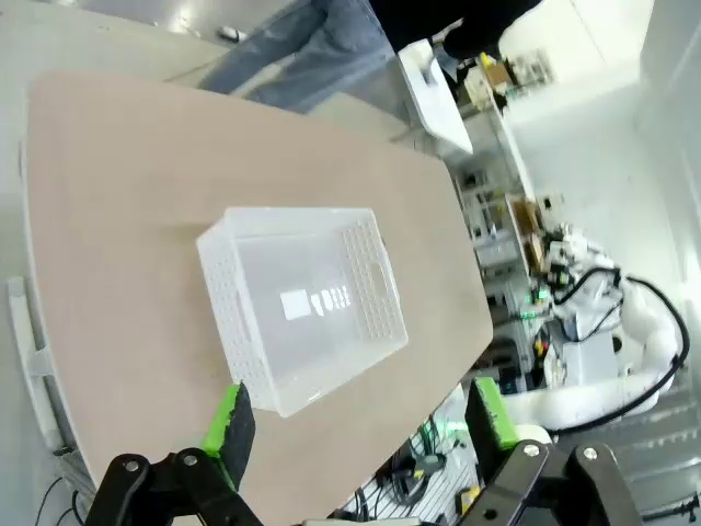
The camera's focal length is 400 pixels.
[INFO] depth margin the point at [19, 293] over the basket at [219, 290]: 44 centimetres
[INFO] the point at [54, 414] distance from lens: 86 centimetres
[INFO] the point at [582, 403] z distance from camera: 81 centimetres
